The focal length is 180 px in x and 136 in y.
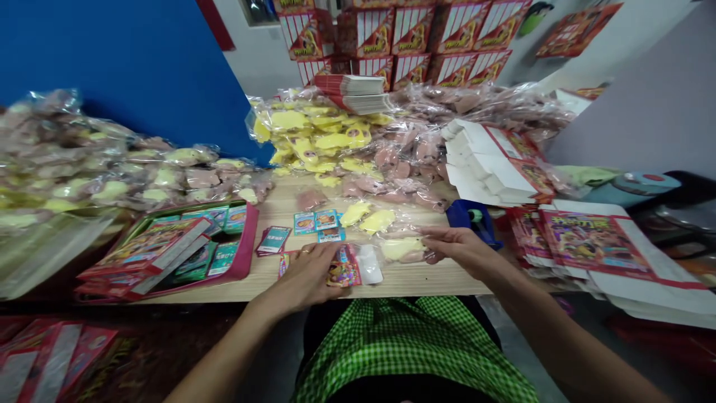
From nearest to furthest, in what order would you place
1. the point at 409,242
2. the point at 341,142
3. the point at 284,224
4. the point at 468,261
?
the point at 468,261 → the point at 409,242 → the point at 284,224 → the point at 341,142

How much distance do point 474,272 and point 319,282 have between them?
22.6 cm

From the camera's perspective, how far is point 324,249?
12.72 inches

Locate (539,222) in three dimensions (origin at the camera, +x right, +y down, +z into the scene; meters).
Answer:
(0.395, 0.058, 0.371)

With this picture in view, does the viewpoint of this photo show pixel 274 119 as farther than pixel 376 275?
Yes

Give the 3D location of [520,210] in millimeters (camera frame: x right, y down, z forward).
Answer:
(386, 26, 401)

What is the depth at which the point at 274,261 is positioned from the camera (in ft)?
1.28

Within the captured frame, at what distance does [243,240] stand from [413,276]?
0.36 metres

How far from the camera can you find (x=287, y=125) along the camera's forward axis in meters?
0.49

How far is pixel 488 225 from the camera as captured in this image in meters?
0.37

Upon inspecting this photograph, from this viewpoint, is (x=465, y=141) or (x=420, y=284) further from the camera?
(x=465, y=141)

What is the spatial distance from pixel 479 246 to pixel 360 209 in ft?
0.86

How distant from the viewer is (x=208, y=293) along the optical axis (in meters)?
0.34

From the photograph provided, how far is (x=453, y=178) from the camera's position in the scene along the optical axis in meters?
0.43

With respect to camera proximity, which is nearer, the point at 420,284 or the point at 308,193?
the point at 420,284

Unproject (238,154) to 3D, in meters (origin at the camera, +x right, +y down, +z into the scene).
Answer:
(-0.380, -0.209, 0.585)

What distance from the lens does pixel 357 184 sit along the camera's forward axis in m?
0.53

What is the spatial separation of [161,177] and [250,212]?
34.8 centimetres

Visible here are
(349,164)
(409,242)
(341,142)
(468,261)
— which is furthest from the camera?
(349,164)

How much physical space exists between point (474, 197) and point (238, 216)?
22.55 inches

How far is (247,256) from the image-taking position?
0.38m

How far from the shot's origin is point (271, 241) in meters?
0.42

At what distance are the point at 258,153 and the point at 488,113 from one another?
0.75m
